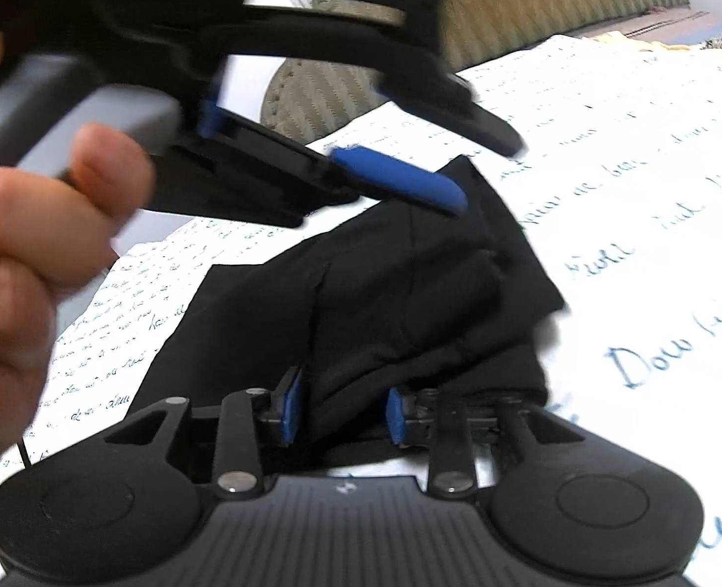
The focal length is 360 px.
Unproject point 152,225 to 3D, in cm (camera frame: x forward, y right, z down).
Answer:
(124.6, -79.7, -26.0)

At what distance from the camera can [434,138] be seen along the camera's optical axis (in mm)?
436

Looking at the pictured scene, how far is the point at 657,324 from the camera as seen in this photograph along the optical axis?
121 mm

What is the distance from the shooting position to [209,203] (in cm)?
14.0

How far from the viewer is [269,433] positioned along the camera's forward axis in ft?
0.317

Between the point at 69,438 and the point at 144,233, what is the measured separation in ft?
3.765

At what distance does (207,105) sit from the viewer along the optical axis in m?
0.104

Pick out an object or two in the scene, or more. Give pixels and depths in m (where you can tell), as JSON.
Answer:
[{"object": "pants", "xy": [406, 295]}, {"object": "olive striped cushion", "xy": [529, 17], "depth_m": 0.910}]

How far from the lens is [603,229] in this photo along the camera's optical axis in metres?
0.178

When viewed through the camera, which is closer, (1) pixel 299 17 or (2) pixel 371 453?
(1) pixel 299 17

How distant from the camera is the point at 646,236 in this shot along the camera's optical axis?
0.512 ft

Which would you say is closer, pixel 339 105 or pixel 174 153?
pixel 174 153

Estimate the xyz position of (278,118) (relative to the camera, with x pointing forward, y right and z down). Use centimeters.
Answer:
(106.0, -25.5, -55.4)

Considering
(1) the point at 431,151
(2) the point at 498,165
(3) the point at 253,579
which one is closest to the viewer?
(3) the point at 253,579

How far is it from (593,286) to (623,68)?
0.492m

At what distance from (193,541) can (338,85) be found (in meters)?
1.191

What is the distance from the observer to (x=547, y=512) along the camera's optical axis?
0.046 metres

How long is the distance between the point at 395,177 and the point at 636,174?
7.70 inches
